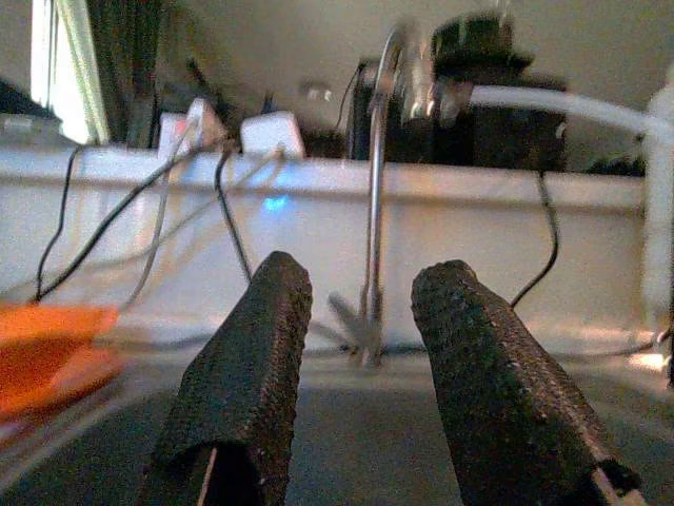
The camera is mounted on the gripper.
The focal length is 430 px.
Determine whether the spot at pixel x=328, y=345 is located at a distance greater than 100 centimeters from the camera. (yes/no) No.
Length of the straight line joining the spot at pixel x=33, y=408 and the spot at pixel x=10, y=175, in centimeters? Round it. Around 33 centimeters.
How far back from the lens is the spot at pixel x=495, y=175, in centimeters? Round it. Around 53 centimeters.
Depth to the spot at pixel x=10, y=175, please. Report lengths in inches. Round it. Around 20 inches.
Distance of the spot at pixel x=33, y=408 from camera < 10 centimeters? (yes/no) No.
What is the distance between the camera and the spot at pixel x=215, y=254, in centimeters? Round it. Around 52 centimeters.
